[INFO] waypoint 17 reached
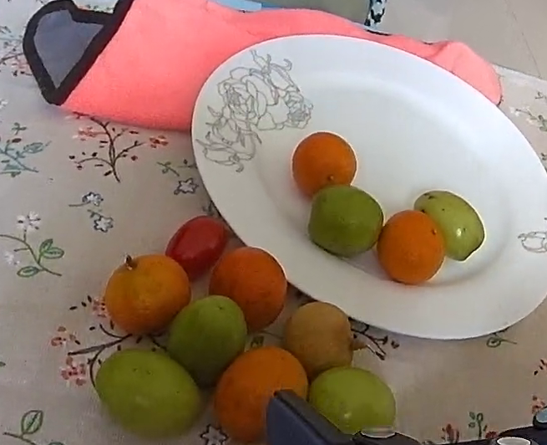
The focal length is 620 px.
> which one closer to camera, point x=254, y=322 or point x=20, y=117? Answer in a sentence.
The closer one is point x=254, y=322.
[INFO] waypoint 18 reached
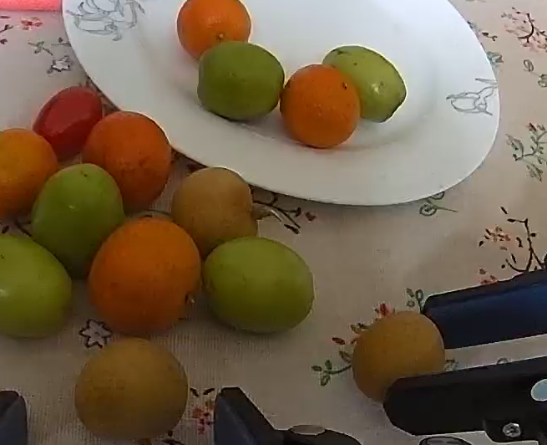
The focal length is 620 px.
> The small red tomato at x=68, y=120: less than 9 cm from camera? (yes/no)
no
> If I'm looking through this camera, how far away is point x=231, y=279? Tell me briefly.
Somewhere near 17.6 cm.
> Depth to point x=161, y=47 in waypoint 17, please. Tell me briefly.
33.0 cm from the camera.
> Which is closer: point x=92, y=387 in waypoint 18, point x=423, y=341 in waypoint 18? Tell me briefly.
Point x=92, y=387 in waypoint 18, by the look of it.
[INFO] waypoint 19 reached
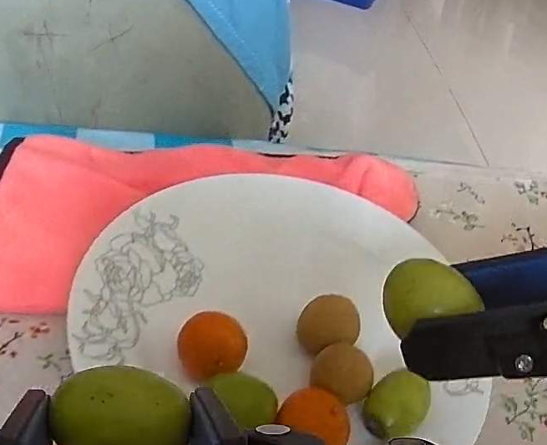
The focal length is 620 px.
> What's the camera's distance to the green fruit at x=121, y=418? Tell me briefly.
Looks like 12.8 cm.
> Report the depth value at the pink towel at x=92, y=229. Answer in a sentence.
It's roughly 31.3 cm from the lens.
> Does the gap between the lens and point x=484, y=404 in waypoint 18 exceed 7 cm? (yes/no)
yes
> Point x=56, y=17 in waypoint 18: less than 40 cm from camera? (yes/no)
yes
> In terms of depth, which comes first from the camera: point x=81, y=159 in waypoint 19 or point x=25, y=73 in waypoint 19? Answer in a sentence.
Point x=81, y=159 in waypoint 19 is closer.
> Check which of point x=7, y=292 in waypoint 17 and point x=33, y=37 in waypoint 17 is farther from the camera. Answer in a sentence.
It would be point x=33, y=37 in waypoint 17.
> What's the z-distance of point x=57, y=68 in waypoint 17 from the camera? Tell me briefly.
33.3 cm from the camera.
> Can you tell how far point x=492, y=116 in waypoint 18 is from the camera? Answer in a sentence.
The camera is 27.3 cm from point x=492, y=116 in waypoint 18.
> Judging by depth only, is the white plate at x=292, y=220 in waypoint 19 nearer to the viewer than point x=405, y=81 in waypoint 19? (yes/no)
yes
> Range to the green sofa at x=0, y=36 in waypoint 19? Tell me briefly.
Maybe 39.4 cm.
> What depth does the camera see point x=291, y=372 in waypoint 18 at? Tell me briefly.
Somewhere near 18.7 cm.
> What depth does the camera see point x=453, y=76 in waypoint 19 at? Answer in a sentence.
That's 151.4 cm.
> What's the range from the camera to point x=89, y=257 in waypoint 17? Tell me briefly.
Roughly 25.0 cm.
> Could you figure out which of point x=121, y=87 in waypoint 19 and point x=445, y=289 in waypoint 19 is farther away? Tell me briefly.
Farther: point x=121, y=87 in waypoint 19
